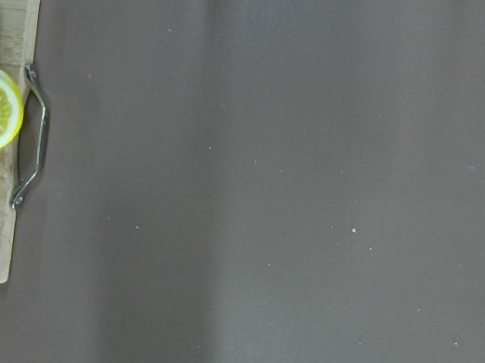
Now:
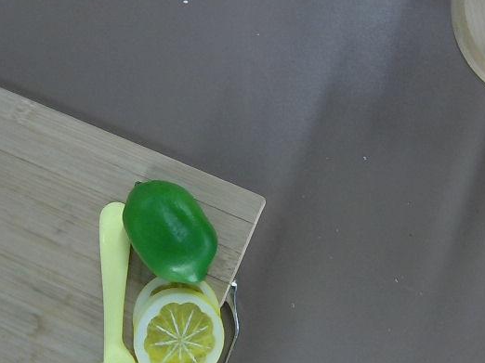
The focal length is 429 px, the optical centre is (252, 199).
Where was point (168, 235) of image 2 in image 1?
out of view
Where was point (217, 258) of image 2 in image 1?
[5, 48]
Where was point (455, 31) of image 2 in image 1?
out of view
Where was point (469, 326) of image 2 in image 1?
[240, 48]
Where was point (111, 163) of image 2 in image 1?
out of view
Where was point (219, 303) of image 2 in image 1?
[16, 82]
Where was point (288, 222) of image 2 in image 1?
[65, 7]
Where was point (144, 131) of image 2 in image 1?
out of view
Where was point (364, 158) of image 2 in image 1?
out of view
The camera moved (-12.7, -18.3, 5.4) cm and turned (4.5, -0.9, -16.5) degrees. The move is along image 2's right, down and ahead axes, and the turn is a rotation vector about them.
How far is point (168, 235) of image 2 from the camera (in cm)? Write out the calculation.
In image 1: out of view, so can't triangulate
Depth ≈ 25.5 cm
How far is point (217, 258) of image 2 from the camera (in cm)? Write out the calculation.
In image 1: (5, 48)
Lens distortion: small
Without the rotation = (5, 48) rotated by (-4.5, 0.9, 16.5) degrees = (67, 26)
Shift in y = 26 - 258 = -232 px
Pixels from centre = 26 - 199 = -173 px
Depth = (focal length * move down - pixels from centre * move ahead) / shift = (429 * (-18.3) - (-173) * 5.4) / (-232) = (-7850.7 - (-934.2)) / (-232) = -6916.5 / (-232) = 29.8 cm
